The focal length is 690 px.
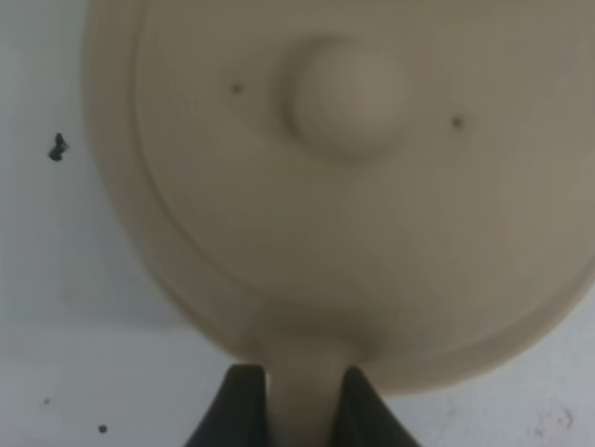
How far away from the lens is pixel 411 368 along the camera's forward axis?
0.171 meters

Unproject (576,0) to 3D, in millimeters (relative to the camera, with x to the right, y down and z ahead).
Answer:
(57, -45, 144)

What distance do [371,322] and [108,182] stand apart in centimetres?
6.6

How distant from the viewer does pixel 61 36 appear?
0.145m

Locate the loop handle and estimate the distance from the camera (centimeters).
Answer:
(302, 439), 10.0 centimeters

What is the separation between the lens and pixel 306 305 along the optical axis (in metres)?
0.155

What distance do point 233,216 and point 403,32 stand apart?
0.052 m

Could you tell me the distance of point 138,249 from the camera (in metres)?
0.159

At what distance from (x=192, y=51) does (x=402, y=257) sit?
6.3 cm

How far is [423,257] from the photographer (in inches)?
6.11

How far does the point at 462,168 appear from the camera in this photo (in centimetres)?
15.0

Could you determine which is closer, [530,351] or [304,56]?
[304,56]

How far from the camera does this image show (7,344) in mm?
169

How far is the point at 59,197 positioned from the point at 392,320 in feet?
0.264

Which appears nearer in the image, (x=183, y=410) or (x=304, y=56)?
(x=304, y=56)

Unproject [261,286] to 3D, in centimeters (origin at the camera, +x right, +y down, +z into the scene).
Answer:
(-0.8, 1.4, 15.3)

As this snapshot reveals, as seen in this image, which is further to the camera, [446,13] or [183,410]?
[183,410]

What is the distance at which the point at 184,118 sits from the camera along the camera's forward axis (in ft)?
0.474
